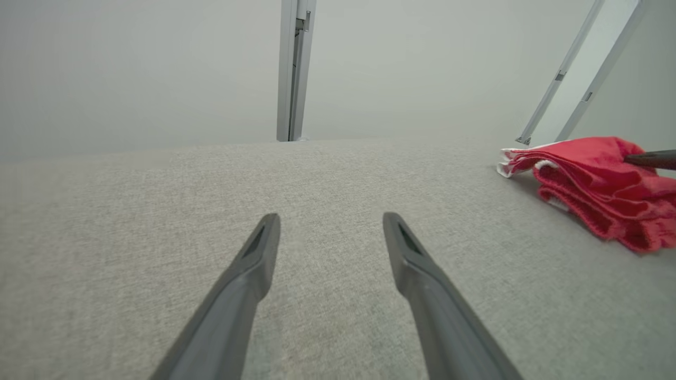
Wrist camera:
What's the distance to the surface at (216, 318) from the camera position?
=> 6.2 centimeters
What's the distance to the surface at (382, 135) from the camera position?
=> 75.7 centimeters
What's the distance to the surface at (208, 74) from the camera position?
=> 47.1 centimeters
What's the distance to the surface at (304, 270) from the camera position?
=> 14.4 centimeters
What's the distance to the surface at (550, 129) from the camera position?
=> 105.4 centimeters
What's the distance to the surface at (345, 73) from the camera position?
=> 59.8 centimeters
